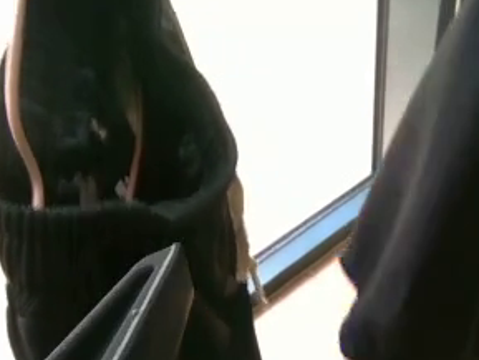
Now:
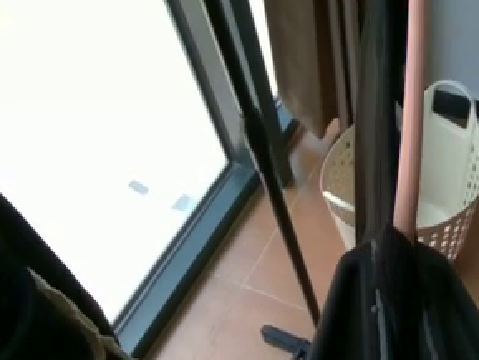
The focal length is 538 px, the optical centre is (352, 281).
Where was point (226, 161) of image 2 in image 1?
[367, 172]
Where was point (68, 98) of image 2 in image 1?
[262, 58]
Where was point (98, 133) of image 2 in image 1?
[274, 100]
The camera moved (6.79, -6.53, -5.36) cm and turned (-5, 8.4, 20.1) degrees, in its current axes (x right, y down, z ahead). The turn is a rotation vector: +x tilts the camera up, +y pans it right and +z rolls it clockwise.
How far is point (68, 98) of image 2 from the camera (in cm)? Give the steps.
Same point in image 1: (262, 58)
Lens distortion: small
Without the rotation = (262, 58) rotated by (5, -8.4, -20.1) degrees = (87, 53)
Shift in y = 53 - 98 = -45 px
Pixels from centre = 53 - 281 = -228 px
Depth = (focal length * move down - pixels from centre * move ahead) / shift = (538 * (-6.53) - (-228) * (-5.36)) / (-45) = (-3513.14 - 1222.08) / (-45) = -4735.22 / (-45) = 105.2 cm
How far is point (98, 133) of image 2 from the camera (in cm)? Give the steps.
Same point in image 1: (274, 100)
Lens distortion: small
Without the rotation = (274, 100) rotated by (5, -8.4, -20.1) degrees = (117, 94)
Shift in y = 94 - 133 = -39 px
Pixels from centre = 94 - 281 = -187 px
Depth = (focal length * move down - pixels from centre * move ahead) / shift = (538 * (-6.53) - (-187) * (-5.36)) / (-39) = (-3513.14 - 1002.32) / (-39) = -4515.46 / (-39) = 115.8 cm
